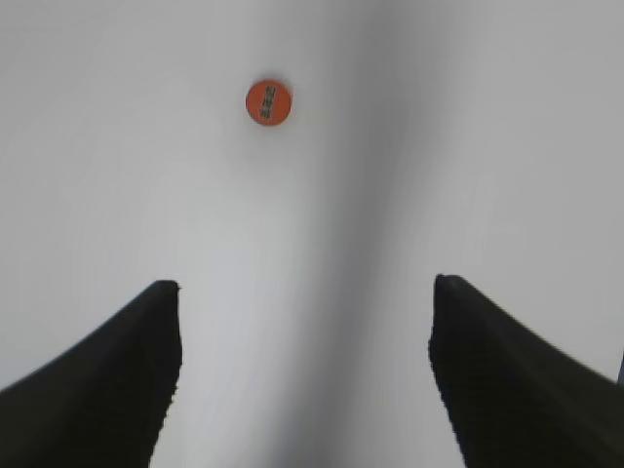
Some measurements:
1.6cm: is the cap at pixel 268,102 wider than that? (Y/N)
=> Y
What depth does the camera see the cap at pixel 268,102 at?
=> ~30.1cm
